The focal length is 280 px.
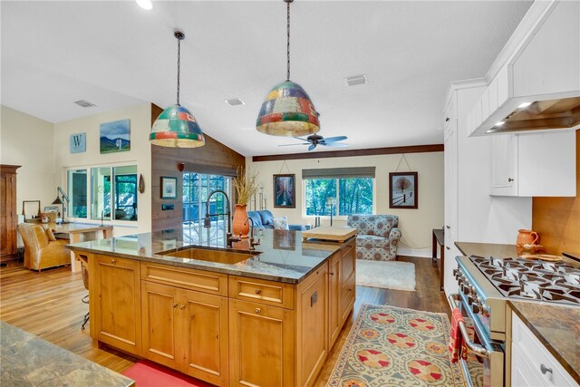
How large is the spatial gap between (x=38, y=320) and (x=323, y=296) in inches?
127

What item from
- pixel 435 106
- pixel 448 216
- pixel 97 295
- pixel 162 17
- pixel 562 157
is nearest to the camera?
pixel 562 157

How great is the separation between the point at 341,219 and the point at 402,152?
6.87ft

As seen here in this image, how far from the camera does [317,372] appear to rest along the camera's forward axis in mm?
2004

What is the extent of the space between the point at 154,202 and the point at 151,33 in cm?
290

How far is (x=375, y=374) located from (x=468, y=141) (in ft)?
7.61

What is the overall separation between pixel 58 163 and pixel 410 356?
24.2ft

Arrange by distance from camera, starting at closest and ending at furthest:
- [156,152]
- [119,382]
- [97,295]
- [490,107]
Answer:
[119,382] < [490,107] < [97,295] < [156,152]

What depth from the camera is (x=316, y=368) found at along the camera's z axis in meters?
1.98

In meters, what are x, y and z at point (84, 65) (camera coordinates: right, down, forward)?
(-2.81, -1.75, 3.86)

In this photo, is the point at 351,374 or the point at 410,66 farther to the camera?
the point at 410,66

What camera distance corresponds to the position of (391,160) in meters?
6.42

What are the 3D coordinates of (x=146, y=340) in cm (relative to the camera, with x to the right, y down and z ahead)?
(-108, 111, 213)

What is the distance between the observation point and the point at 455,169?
2.96 m

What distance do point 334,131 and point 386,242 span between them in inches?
97.0

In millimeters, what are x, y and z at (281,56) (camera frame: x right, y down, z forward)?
(-98, -1555, 3201)

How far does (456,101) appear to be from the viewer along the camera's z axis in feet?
9.85

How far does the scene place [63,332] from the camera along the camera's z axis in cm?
283

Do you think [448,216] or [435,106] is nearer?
[448,216]

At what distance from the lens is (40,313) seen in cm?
329

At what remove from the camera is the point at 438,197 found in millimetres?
6051

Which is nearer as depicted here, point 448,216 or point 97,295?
point 97,295

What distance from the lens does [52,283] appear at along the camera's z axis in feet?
14.3
